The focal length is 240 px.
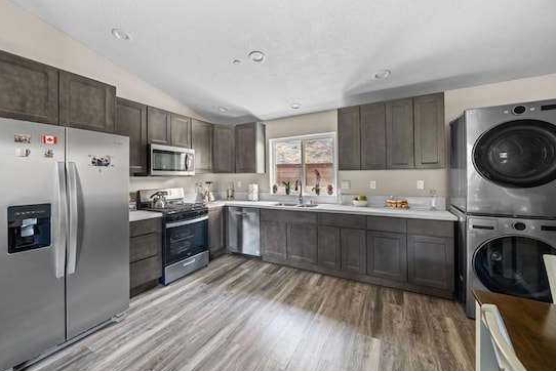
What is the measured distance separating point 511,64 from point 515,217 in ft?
5.16

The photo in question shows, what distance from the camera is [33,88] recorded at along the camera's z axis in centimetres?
178

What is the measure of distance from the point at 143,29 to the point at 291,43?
150cm

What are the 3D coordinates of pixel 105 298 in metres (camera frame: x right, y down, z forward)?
(-1.53, 1.00, 2.05)

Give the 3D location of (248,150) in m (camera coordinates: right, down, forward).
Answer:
(-0.53, -0.62, 4.13)

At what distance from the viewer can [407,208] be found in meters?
3.25

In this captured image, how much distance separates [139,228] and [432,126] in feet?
11.5

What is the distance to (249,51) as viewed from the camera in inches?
99.7

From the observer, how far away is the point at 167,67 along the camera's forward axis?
9.58 feet

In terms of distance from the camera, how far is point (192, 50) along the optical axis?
8.43 ft

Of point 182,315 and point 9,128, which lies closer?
point 9,128

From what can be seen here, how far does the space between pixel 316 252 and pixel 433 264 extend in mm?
1283

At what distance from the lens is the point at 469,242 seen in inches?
92.3

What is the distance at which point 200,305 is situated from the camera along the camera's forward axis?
2461 mm

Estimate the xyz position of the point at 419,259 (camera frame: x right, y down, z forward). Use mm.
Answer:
(1507, 796, 2770)

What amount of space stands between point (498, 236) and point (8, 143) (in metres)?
3.84

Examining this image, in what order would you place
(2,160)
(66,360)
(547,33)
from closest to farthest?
1. (2,160)
2. (66,360)
3. (547,33)

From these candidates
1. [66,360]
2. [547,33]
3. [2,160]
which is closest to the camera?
[2,160]

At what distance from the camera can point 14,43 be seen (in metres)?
2.06

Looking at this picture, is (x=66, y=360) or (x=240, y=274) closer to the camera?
(x=66, y=360)

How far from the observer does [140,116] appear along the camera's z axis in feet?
9.57

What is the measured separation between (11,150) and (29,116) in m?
0.47

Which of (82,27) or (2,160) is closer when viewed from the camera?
(2,160)
